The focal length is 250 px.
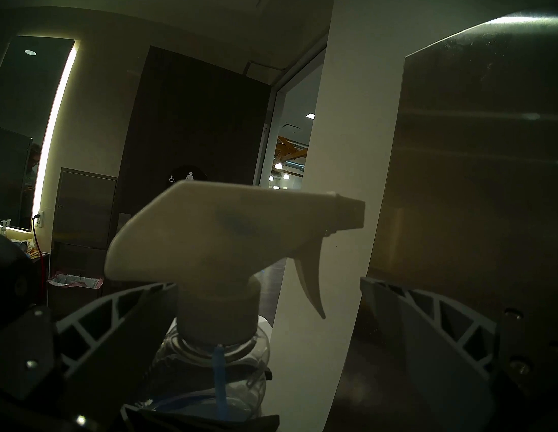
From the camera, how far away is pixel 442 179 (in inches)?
7.49

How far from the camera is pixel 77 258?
5.214ft

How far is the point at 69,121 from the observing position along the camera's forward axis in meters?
1.47

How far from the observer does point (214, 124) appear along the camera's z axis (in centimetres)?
168.7

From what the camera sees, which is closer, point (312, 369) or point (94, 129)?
point (312, 369)

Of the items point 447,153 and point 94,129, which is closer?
point 447,153

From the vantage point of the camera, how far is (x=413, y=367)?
70 mm

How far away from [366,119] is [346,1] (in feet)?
1.12

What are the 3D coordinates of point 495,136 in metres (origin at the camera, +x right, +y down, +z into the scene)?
(0.154, -0.056, 0.152)

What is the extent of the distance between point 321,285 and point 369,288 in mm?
321

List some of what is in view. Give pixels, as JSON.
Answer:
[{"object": "trigger lever", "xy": [311, 281]}, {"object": "cleaner bottle", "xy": [222, 232]}]

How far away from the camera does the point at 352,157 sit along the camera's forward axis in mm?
392

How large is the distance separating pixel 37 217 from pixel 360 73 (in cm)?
214.7

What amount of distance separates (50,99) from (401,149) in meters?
2.25

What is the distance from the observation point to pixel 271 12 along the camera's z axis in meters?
1.41

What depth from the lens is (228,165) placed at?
5.787 feet

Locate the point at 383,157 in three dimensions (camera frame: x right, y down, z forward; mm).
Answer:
(142, -80, 329)

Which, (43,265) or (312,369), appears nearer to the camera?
(312,369)
